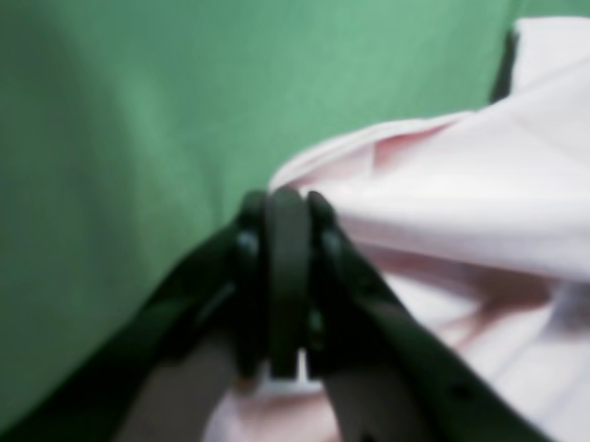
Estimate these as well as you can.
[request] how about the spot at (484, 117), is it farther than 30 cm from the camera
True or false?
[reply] false
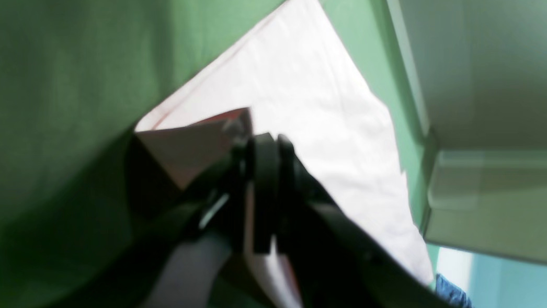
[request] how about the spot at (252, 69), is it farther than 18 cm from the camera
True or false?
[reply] true
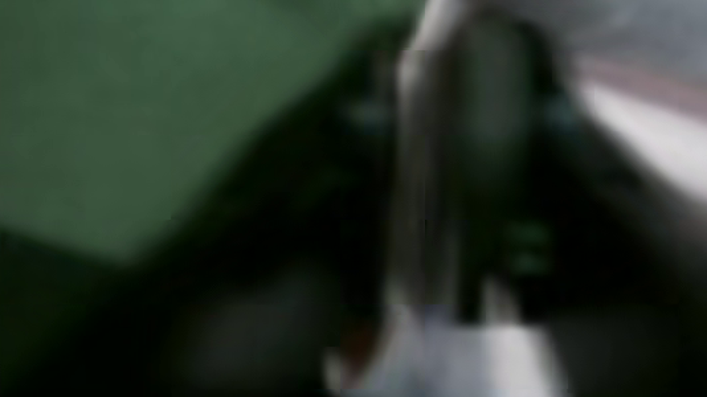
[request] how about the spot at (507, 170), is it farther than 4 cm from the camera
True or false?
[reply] true
